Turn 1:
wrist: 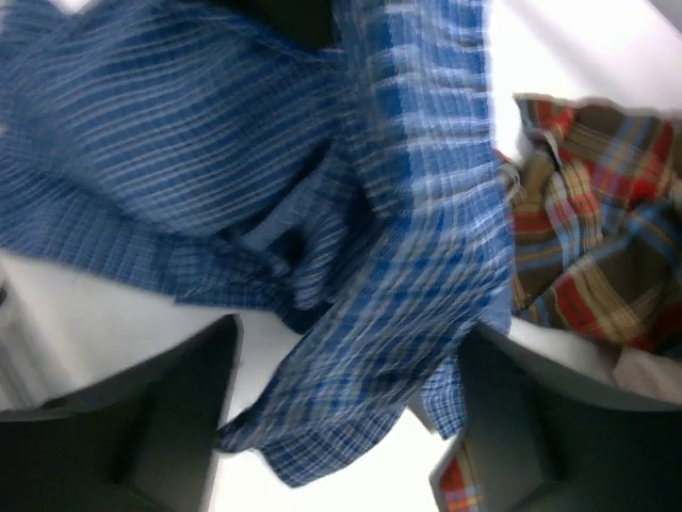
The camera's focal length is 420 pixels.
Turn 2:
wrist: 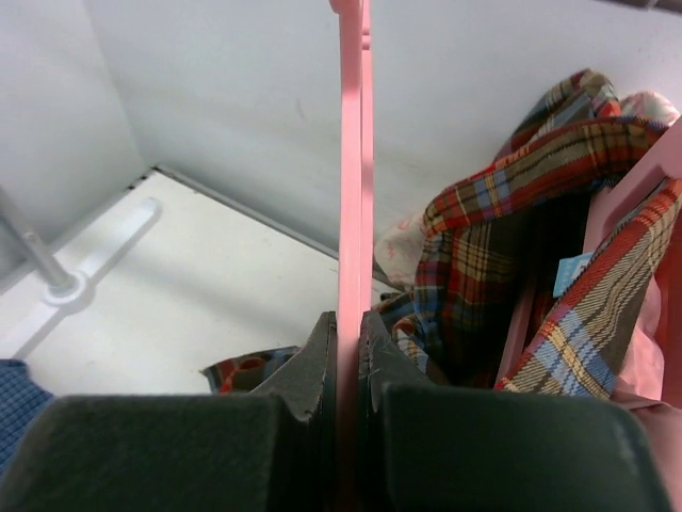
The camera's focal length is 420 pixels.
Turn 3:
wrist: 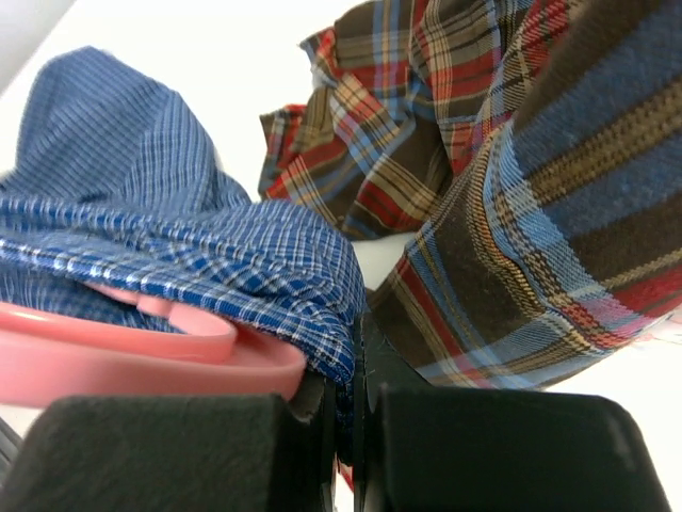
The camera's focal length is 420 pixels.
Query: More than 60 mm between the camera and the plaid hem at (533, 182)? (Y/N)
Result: Y.
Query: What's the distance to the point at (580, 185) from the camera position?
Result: 71 mm.
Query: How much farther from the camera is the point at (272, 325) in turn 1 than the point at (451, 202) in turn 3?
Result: 177 mm.
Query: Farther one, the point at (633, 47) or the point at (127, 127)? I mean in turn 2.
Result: The point at (127, 127).
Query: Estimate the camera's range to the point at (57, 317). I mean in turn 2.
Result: 548 mm.
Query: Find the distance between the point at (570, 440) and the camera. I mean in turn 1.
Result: 64 mm.
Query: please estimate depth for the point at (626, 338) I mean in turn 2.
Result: 153 mm.
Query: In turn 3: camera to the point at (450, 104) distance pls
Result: 234 mm.
